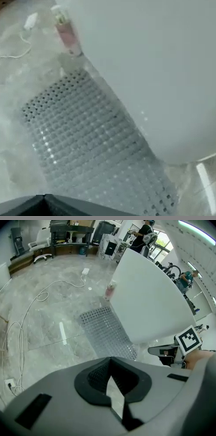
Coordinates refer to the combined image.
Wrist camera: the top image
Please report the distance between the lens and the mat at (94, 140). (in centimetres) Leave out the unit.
48.1

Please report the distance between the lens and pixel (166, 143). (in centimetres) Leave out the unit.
36.3

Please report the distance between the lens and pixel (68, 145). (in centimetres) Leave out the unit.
47.1

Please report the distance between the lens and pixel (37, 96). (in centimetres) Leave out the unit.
58.2

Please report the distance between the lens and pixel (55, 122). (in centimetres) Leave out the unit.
51.5

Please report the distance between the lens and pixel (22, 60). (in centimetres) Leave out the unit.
73.3

